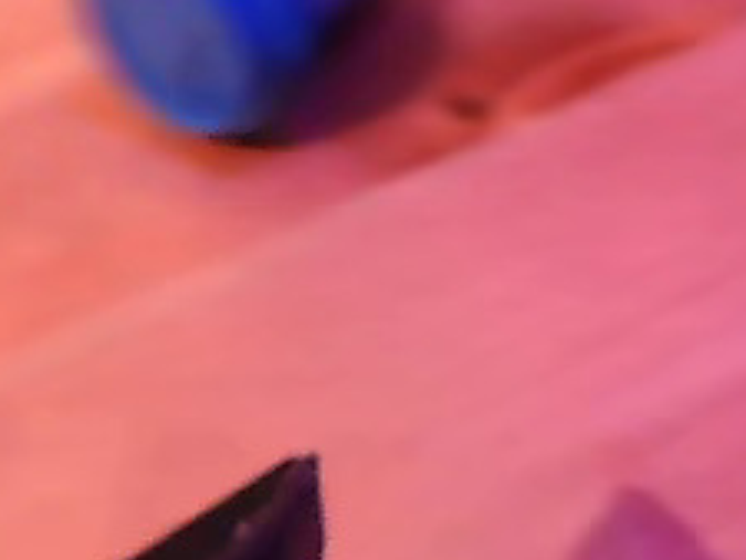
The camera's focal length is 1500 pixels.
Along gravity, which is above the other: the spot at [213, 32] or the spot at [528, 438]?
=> the spot at [213, 32]
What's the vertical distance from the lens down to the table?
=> 159 millimetres
